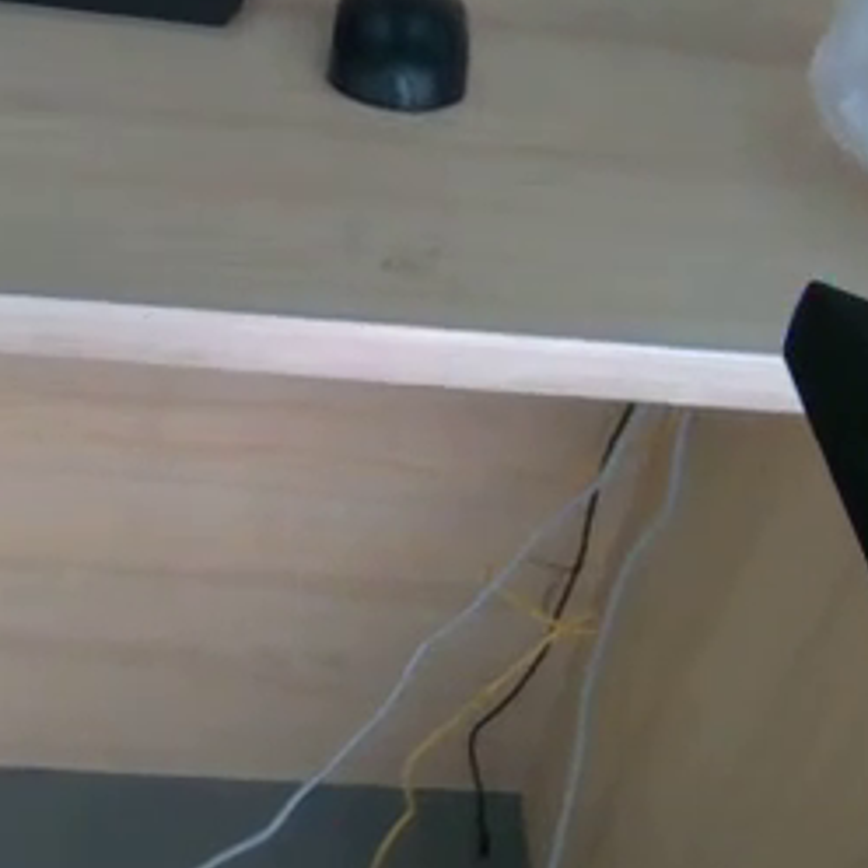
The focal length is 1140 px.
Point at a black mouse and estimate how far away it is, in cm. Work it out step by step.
Location: (404, 26)
Edge pixels: (333, 30), (468, 53)
Size in pixels = sqrt((468 - 333)^2 + (53 - 30)^2) = 137 px
True size ≈ 4.8 cm
Distance = focal length * true size / size in pixels = 1140 * 4.8 / 137 = 39.9 cm
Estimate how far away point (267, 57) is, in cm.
41.8
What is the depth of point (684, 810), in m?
0.811
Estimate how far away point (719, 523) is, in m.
0.773
